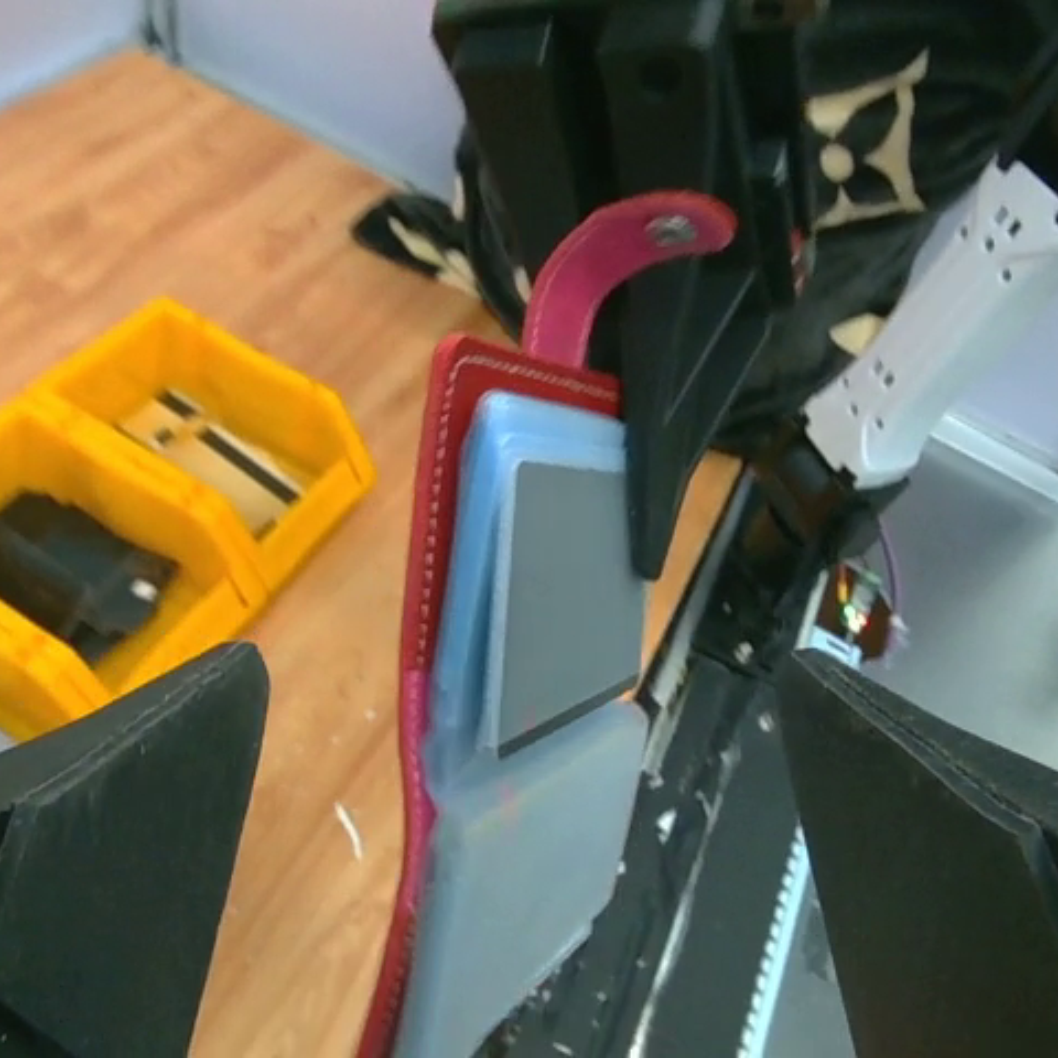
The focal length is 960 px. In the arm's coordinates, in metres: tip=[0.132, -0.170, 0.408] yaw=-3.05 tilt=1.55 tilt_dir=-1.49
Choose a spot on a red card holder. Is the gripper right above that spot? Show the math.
Red card holder: pixel (627, 241)
Spot straight below the gripper: (486, 720)
Error right in the image ≈ 0.017 m
Error up in the image ≈ 0.090 m
Image right, in the arm's axes = (cos(yaw), sin(yaw)) = (cos(-3.05), sin(-3.05)) = (-0.996, -0.091)
Image up, in the arm's axes = (-sin(yaw), cos(yaw)) = (0.091, -0.996)
Move = error right * image right + error up * image up = 0.017 * (-0.996, -0.091) + 0.090 * (0.091, -0.996) = (-0.009, -0.091) m
New position = tip + move = (0.132, -0.170) + (-0.009, -0.091) = (0.123, -0.261) m
Distance to move = sqrt((-0.009)^2 + (-0.091)^2) = 0.091 m
Lined up (within 0.02 m)? 0.091 >= 0.02, so no
